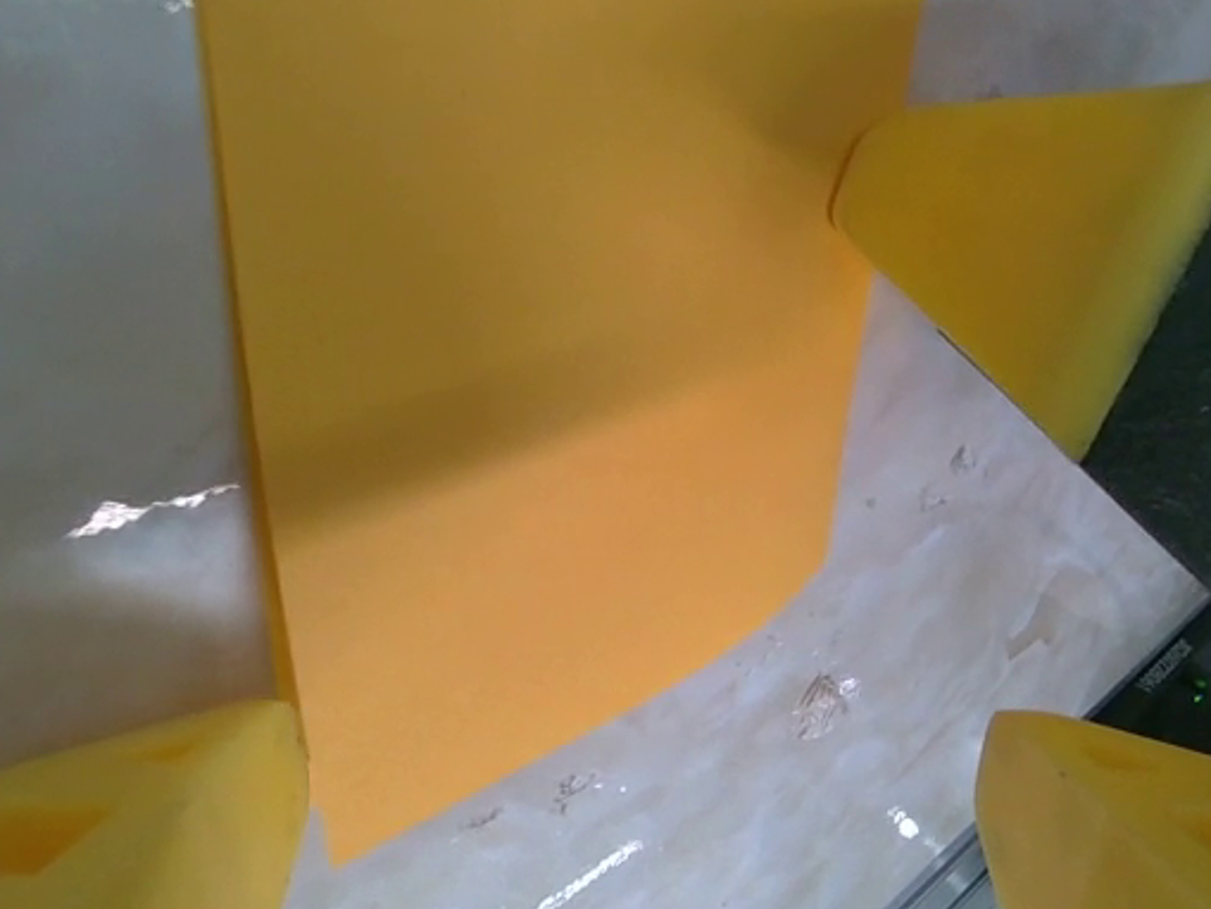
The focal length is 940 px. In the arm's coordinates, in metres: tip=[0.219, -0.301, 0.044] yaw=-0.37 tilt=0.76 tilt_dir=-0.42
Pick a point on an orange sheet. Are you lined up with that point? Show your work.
Orange sheet: at (543, 82)
Where the gripper would land if it went straight down: (473, 607)
Gap right in the image ≈ 0.013 m
Gap up in the image ≈ 0.060 m
Image right, in the arm's axes = (cos(yaw), sin(yaw)) = (cos(-0.37), sin(-0.37)) = (0.932, -0.362)
Image up, in the arm's axes = (-sin(yaw), cos(yaw)) = (0.362, 0.932)
Move = gap right × image right + gap up × image up = 0.013 × (0.932, -0.362) + 0.060 × (0.362, 0.932) = (0.034, 0.051) m
Target = tip + move = (0.219, -0.301) + (0.034, 0.051) = (0.253, -0.250) m
Distance to move = √(0.034² + 0.051²) = 0.061 m
Lined up (within 0.02 m)? 0.061 ≥ 0.02, so no
